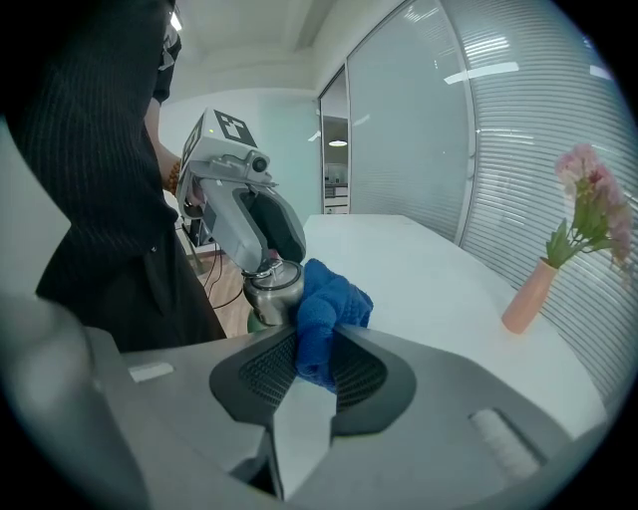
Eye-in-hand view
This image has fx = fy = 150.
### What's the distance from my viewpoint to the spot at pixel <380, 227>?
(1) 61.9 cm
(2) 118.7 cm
1

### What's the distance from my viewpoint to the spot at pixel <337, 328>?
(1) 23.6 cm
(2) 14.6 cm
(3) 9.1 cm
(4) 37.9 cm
3

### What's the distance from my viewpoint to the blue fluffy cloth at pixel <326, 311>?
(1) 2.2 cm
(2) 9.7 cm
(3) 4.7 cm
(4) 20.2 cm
2

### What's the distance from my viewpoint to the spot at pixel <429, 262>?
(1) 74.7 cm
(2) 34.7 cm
2

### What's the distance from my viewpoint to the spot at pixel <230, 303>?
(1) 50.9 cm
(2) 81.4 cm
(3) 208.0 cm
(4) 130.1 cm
4

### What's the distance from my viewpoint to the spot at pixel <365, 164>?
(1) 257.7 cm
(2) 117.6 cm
2

